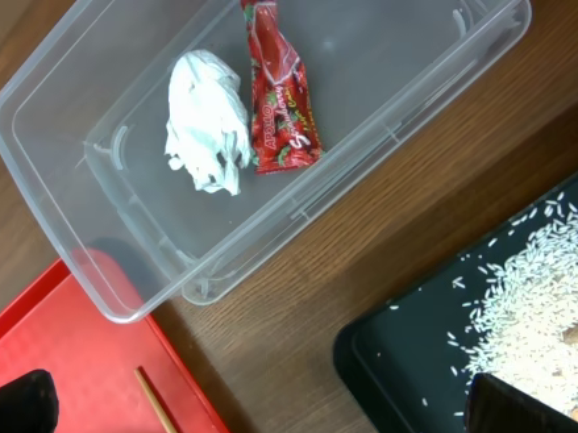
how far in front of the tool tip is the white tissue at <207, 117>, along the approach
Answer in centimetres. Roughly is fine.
Roughly 25 centimetres.
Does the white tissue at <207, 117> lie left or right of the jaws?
Confirmed: left.
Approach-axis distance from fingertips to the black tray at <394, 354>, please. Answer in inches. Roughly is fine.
Approximately 7 inches.
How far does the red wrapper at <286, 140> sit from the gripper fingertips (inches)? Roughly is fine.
Distance is 9 inches.
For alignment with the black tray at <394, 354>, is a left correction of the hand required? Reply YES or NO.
NO
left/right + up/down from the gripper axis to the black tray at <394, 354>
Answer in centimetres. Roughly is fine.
It's 9 centimetres to the right and 13 centimetres down in the gripper's frame.
